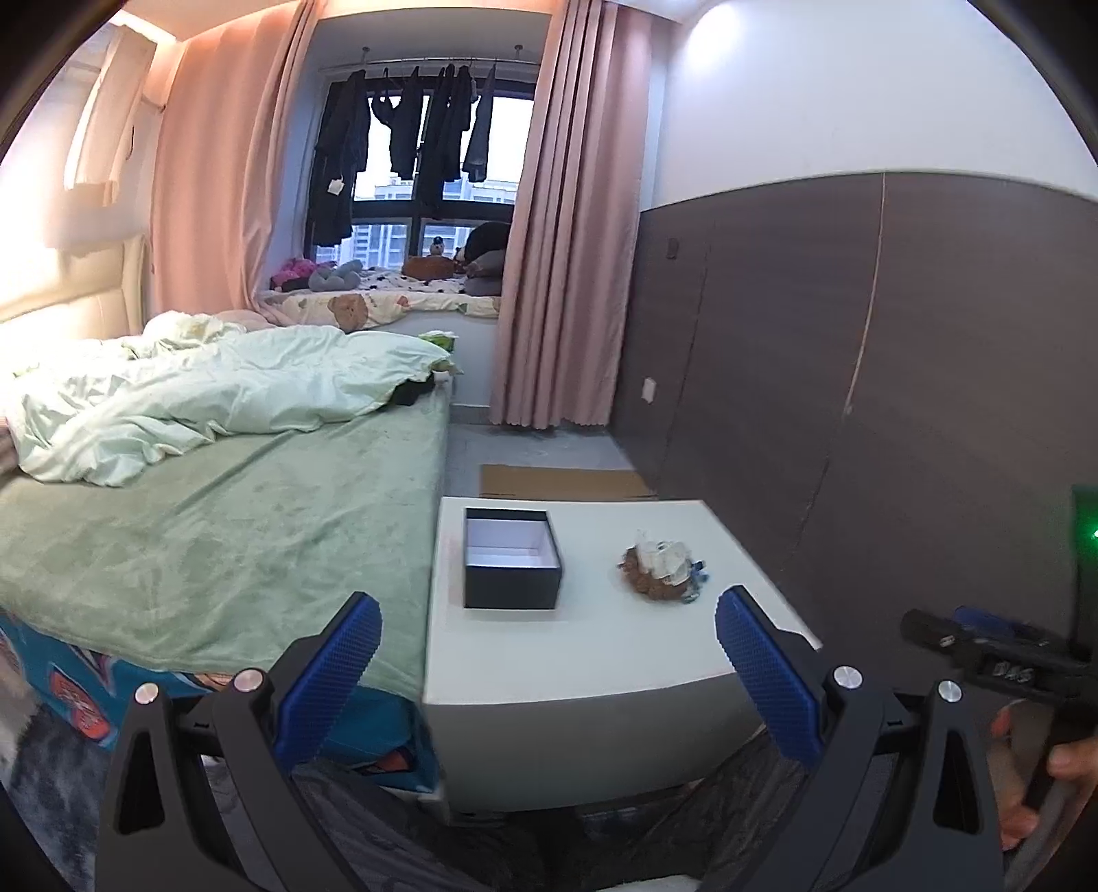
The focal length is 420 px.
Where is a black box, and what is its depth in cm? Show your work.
Location: (532, 583)
Edges: (464, 557), (561, 560)
Span in the image = √((561 − 464)² + (560 − 557)²) = 97 px
Physical span ≈ 10.6 cm
Distance from the camera = focal length × physical span ÷ span in the image = 420 × 10.6 ÷ 97 = 45.9 cm
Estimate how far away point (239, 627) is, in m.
0.338
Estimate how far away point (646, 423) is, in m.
1.769
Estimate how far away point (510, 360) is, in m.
1.932
